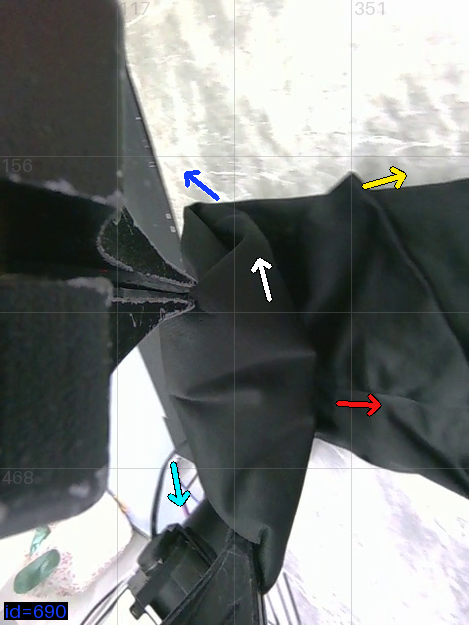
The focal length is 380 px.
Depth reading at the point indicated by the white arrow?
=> 19.4 cm
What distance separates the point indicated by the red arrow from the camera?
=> 25.9 cm
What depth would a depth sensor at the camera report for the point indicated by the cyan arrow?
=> 58.2 cm
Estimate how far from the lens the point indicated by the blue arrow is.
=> 28.0 cm
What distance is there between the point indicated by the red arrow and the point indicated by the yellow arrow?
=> 14.9 cm
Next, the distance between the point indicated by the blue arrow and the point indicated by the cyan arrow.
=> 50.0 cm
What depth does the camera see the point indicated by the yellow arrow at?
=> 19.3 cm
